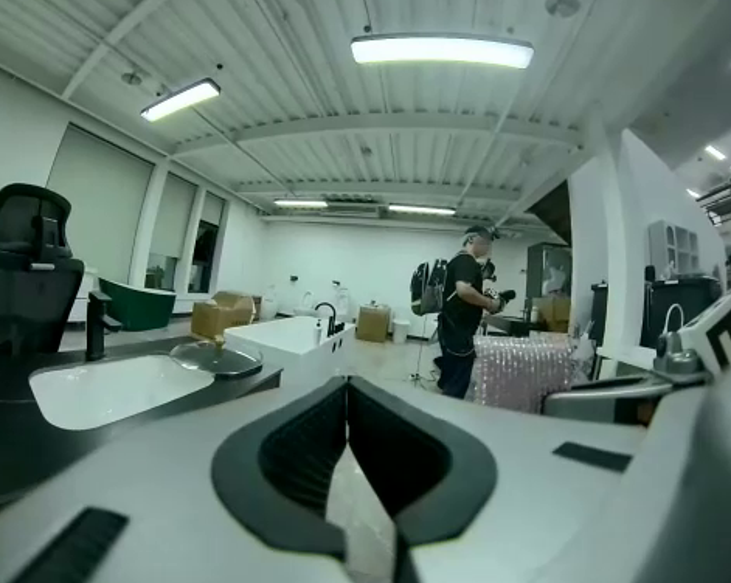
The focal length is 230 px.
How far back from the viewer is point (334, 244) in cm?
505.5

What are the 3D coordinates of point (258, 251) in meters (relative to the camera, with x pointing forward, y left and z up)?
(5.284, 2.599, 0.934)

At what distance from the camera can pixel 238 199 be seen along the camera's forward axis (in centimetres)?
454.8

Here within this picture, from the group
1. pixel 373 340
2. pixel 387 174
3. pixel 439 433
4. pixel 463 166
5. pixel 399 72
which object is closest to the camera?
pixel 439 433

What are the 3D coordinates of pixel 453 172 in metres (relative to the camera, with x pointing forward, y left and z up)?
(3.161, -1.359, 1.749)

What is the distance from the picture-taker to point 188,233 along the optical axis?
11.817ft

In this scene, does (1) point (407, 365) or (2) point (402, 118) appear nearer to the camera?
(2) point (402, 118)

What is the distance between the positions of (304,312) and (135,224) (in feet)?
11.90

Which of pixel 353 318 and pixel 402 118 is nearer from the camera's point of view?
pixel 402 118

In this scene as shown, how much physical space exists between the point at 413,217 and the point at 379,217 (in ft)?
2.35

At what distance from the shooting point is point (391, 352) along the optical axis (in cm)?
396.7

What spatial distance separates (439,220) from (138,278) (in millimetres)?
5549

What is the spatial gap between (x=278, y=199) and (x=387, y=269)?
2.72m

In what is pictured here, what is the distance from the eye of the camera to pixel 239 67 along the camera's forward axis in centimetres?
137.8

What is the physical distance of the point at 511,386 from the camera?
183 mm

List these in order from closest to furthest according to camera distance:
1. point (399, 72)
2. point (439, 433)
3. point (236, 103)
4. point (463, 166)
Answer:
1. point (439, 433)
2. point (399, 72)
3. point (236, 103)
4. point (463, 166)

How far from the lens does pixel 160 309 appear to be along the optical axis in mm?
2675

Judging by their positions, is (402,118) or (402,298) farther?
(402,298)

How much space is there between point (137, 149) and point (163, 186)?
2.644 feet

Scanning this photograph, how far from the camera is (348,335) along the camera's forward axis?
2.62 metres

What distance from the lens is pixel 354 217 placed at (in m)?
4.80

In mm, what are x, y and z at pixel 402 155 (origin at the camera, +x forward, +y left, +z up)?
(2894, -541, 1852)

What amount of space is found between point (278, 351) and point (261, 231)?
4672mm
